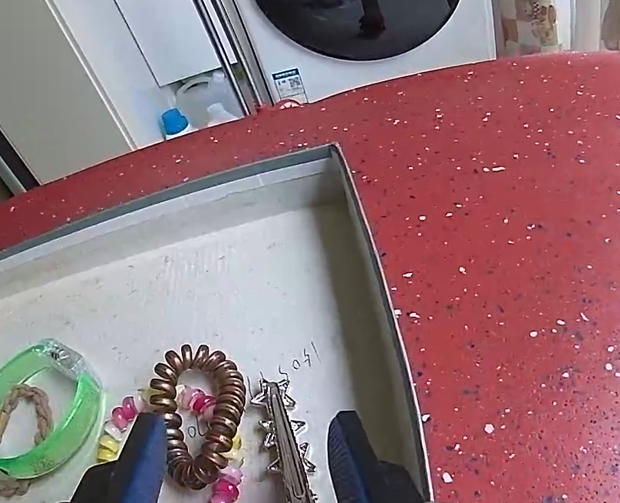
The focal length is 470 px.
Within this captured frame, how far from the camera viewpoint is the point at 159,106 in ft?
3.687

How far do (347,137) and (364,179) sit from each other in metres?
0.046

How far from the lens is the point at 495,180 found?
0.245 meters

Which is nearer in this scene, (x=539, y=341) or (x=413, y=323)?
(x=539, y=341)

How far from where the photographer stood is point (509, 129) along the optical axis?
0.272 meters

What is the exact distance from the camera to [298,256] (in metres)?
0.234

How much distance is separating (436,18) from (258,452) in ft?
3.645

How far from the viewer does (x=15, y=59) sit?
728mm

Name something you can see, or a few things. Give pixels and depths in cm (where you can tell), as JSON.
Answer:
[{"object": "tray", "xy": [373, 277]}, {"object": "red worktop", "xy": [603, 321], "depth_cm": 17.4}, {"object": "spiky silver hair clip", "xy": [288, 467], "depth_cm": 15.3}]

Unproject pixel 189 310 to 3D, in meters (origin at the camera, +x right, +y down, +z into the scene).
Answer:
(-0.059, 0.029, 0.226)

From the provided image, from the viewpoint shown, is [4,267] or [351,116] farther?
[351,116]

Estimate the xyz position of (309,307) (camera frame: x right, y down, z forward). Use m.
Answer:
(0.000, 0.025, 0.210)

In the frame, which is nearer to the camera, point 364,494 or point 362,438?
point 364,494

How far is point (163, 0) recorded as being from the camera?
974mm

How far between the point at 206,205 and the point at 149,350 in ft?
0.277

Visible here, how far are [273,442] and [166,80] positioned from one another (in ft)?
3.794

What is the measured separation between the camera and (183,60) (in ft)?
3.600

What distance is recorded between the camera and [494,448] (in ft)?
0.498
